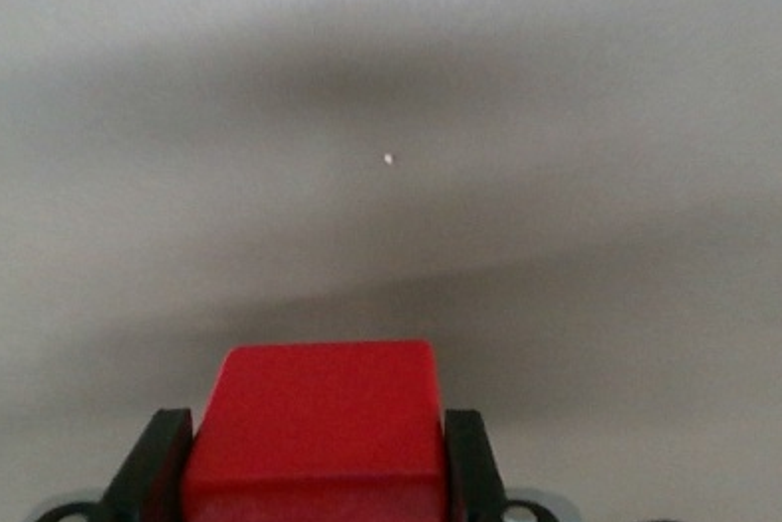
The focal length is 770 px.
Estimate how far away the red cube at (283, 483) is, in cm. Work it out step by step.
True size ≈ 4.6 cm
Edges: (183, 483), (445, 483)
Size in pixels = 445 - 183 = 262 px
Distance from the camera = focal length × true size / size in pixels = 770 × 4.6 / 262 = 13.5 cm
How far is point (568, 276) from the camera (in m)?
0.22
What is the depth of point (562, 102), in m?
0.20
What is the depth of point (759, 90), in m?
0.20
